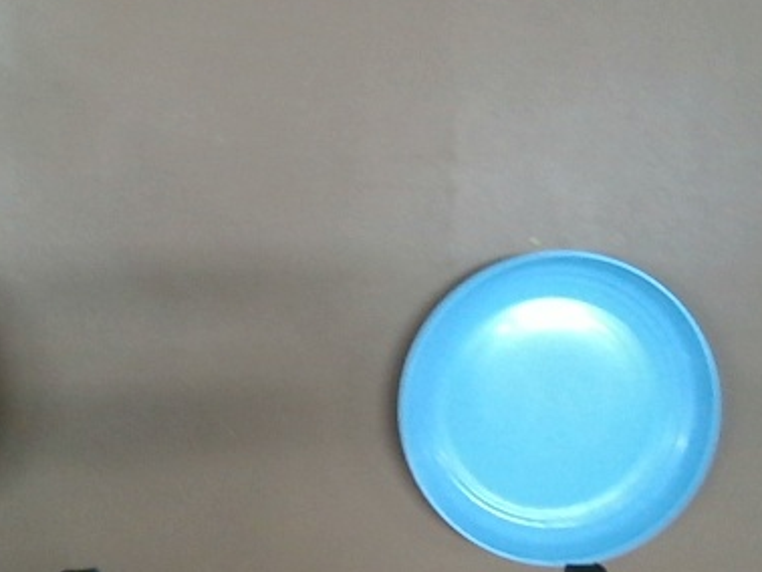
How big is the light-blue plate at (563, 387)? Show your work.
True size ≈ 20.0 cm
Edges: (400, 408), (720, 408)
Size in pixels = 720 - 400 = 320 px
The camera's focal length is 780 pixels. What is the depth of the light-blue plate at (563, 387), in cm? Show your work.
Depth = focal length × true size / size in pixels = 780 × 20.0 / 320 = 48.8 cm
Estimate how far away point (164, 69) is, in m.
0.490
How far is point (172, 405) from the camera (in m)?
0.506
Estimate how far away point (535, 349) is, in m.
0.494
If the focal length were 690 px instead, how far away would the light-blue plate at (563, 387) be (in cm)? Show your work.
Depth = focal length × true size / size in pixels = 690 × 20.0 / 320 = 43.1 cm
